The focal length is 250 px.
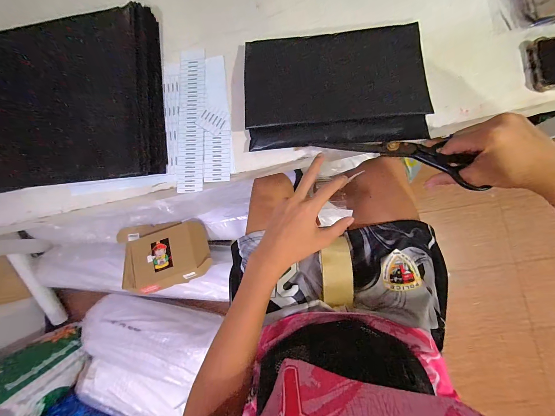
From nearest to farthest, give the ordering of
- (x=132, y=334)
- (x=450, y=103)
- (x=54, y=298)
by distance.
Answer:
(x=450, y=103) → (x=132, y=334) → (x=54, y=298)

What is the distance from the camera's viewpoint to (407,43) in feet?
1.272

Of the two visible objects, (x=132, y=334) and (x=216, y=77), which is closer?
(x=216, y=77)

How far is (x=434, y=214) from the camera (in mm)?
1288

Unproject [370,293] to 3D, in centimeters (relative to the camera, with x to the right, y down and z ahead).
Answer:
(15.9, 14.7, 42.3)

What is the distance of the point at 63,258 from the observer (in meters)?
1.125

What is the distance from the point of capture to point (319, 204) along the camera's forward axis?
0.329 metres

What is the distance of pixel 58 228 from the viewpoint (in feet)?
3.534

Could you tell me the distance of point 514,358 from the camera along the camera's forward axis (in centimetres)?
110.7

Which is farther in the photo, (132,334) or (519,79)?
(132,334)

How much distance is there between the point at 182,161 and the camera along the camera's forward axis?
41.9 cm

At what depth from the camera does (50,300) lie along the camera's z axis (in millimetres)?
1270

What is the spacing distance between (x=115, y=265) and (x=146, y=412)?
2.132 feet

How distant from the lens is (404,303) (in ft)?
1.300

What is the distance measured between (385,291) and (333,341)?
0.118m

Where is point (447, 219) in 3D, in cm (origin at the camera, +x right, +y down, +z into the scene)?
(87.2, 5.7, 126.9)

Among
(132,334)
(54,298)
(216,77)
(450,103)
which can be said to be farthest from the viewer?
(54,298)

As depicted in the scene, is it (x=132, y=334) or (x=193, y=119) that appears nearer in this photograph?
(x=193, y=119)

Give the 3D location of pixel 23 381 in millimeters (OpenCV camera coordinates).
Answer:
(-980, 668, 952)

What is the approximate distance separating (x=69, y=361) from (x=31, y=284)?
40.7cm

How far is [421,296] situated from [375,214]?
16.6cm

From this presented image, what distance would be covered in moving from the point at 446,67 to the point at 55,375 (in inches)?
65.17

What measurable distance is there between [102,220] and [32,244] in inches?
16.43
